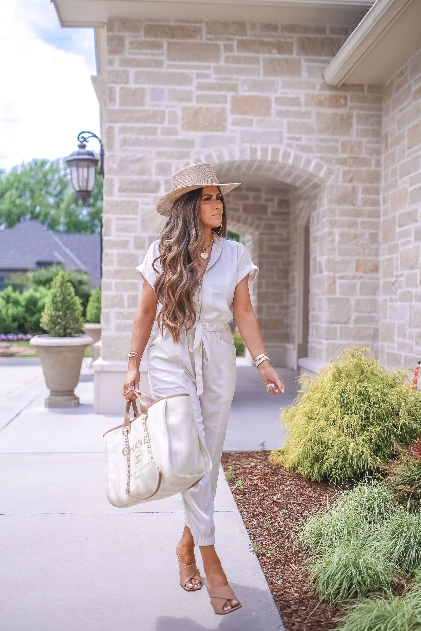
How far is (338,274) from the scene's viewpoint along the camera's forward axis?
6721mm

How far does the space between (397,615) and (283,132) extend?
18.1 feet

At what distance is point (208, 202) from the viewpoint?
2.74m

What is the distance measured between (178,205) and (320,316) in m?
4.40

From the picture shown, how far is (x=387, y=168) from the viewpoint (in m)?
6.54

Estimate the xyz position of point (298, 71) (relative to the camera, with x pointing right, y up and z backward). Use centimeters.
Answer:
(100, 278, -663)

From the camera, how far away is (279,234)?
36.4 feet

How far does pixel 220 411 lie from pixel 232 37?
17.4ft

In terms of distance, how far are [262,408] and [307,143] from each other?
10.3 feet

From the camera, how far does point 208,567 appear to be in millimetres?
2477

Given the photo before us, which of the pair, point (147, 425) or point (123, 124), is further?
point (123, 124)

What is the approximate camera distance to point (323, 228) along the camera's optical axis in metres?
6.81

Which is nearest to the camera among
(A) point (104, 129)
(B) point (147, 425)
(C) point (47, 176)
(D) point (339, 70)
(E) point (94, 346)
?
(B) point (147, 425)

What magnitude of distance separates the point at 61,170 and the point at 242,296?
49.1m

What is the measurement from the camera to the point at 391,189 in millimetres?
6390

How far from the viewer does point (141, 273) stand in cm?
279

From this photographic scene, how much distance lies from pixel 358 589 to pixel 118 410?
14.9ft

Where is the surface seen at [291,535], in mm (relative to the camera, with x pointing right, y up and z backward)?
(430, -1175, -3154)

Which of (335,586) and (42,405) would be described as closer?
(335,586)

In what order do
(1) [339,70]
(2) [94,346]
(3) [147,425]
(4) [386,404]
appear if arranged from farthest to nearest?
(2) [94,346] > (1) [339,70] > (4) [386,404] > (3) [147,425]

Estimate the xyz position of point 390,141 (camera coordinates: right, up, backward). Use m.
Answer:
(1.98, 1.92, -6.45)

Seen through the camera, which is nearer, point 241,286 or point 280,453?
point 241,286

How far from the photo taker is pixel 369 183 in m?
6.72
